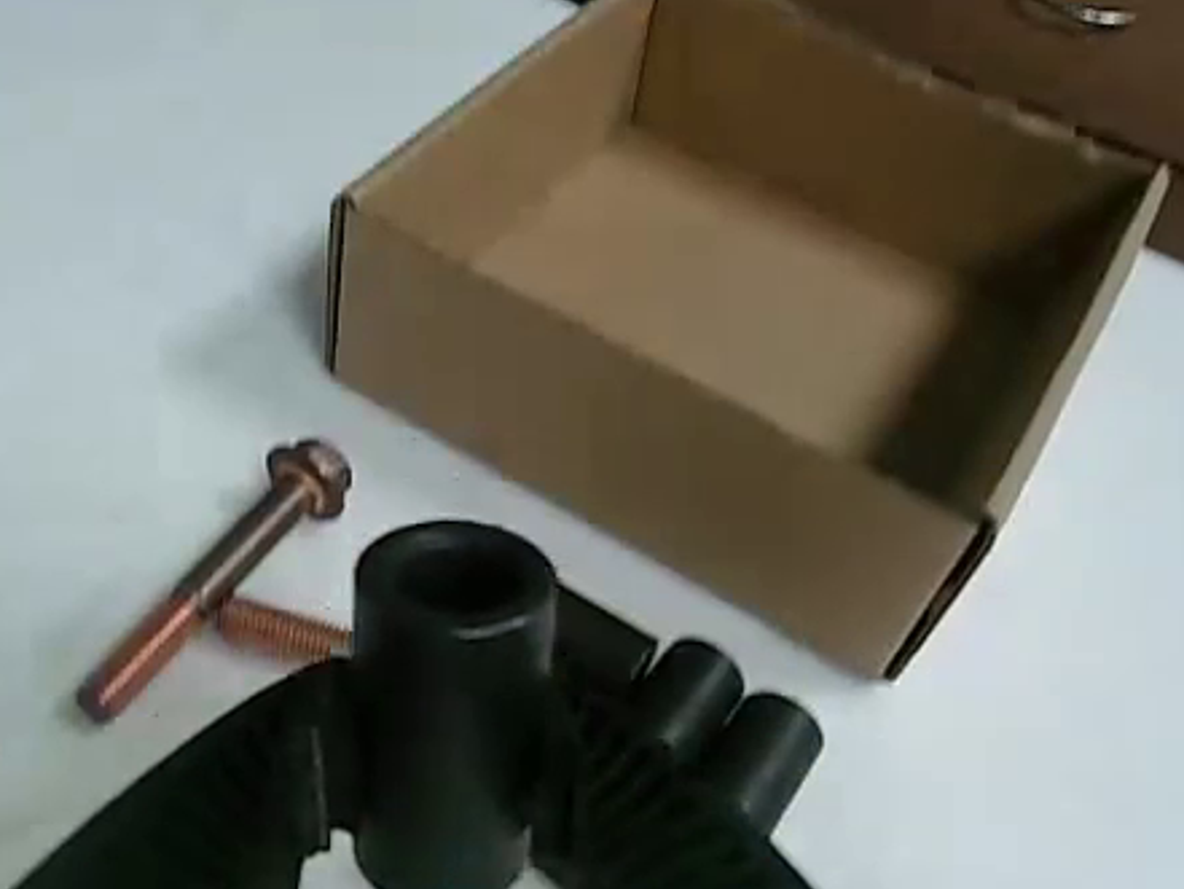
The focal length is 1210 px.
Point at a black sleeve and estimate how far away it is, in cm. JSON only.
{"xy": [452, 659], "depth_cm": 11.5}
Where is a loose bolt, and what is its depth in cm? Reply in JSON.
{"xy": [213, 576], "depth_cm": 24.9}
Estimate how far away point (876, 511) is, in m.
0.240
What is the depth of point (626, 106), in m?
0.388
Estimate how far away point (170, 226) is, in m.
0.332
